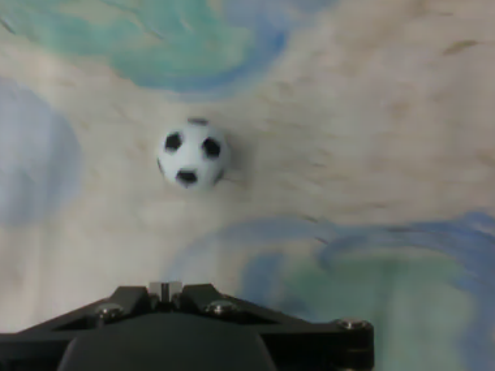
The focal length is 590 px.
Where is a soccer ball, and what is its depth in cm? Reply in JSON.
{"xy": [193, 149], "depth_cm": 29.2}
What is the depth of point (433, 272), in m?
0.310
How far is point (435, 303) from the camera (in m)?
0.312
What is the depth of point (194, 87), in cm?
30.4
